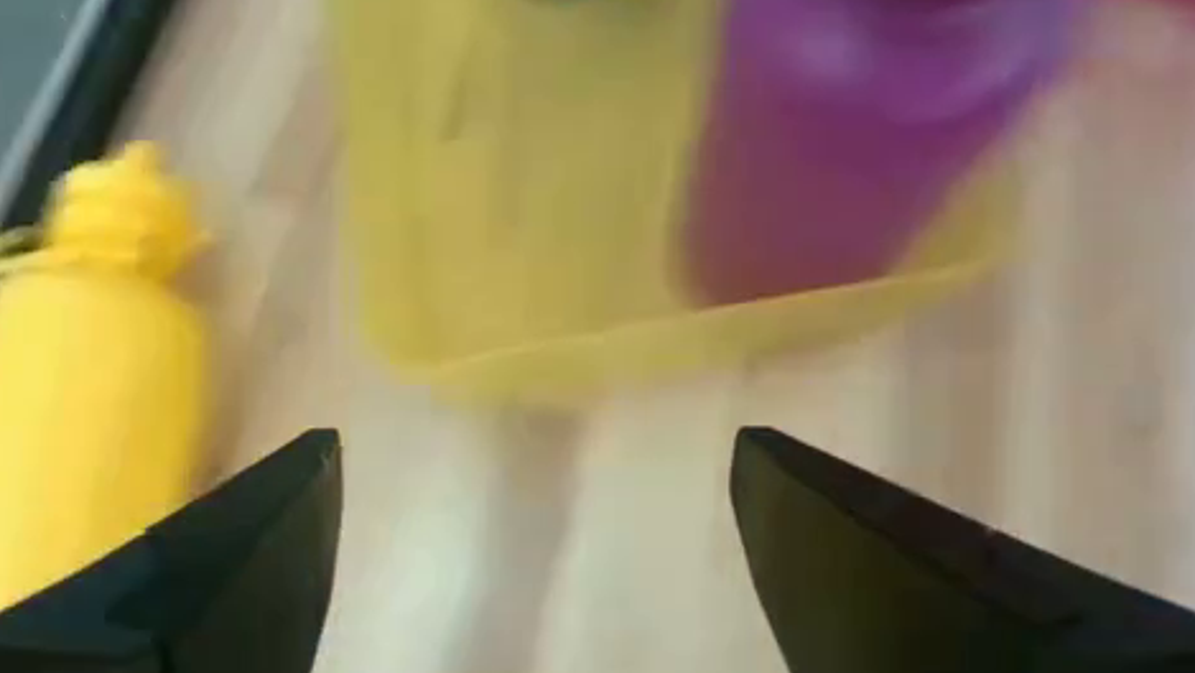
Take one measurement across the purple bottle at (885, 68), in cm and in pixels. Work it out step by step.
True size ≈ 6.1 cm
Opposite edges: (724, 21), (1020, 109)
Apparent size = √((1020 - 724)² + (109 - 21)²) = 309 px
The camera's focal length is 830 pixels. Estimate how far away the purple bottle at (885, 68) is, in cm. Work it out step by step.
Depth = focal length · true size / apparent size = 830 · 6.1 / 309 = 16.4 cm
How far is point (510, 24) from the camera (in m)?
0.35
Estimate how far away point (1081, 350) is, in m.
0.27
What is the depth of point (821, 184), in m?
0.19
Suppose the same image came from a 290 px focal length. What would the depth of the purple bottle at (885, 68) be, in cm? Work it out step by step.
Depth = focal length · true size / apparent size = 290 · 6.1 / 309 = 5.7 cm
